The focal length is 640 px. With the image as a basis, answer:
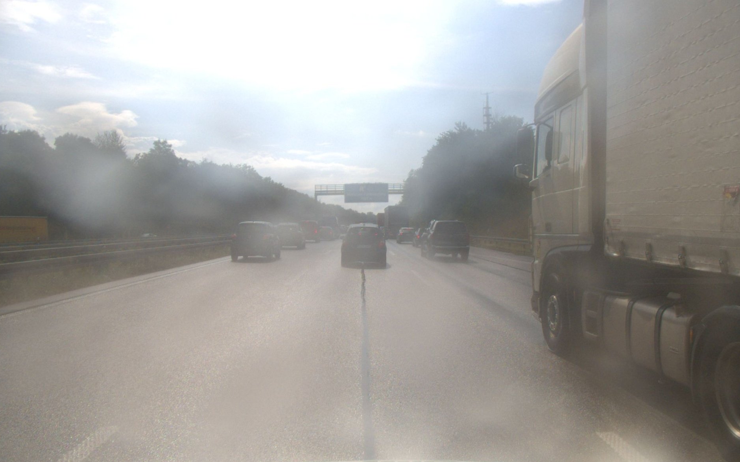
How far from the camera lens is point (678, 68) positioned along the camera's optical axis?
4.91m

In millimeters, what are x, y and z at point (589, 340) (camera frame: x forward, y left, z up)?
(7023, -2431, -1161)

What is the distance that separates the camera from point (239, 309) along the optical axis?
37.7 ft

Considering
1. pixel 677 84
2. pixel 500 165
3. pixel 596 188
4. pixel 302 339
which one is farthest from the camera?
pixel 500 165

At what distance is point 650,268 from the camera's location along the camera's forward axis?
5743 millimetres

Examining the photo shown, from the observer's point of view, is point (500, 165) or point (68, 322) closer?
point (68, 322)

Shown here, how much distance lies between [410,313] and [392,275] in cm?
862

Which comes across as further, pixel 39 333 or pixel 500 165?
pixel 500 165

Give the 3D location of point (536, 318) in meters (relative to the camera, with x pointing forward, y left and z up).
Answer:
(8.55, -2.24, -1.13)

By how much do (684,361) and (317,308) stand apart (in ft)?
25.1

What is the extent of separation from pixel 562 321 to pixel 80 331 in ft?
21.3

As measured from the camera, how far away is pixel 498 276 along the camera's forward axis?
772 inches

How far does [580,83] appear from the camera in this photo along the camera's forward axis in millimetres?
7037

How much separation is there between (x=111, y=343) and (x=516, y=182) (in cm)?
6976

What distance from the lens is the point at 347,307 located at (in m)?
12.2

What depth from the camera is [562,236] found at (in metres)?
7.63

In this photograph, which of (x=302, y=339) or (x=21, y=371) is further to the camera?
(x=302, y=339)

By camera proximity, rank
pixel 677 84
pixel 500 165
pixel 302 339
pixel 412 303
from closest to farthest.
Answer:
pixel 677 84 → pixel 302 339 → pixel 412 303 → pixel 500 165

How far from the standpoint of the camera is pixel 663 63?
5094 millimetres

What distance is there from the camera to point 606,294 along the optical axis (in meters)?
6.53

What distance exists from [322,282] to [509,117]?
57443mm

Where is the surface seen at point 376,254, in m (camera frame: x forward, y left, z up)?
(23.75, -0.26, -0.85)

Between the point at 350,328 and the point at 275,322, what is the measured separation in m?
1.29
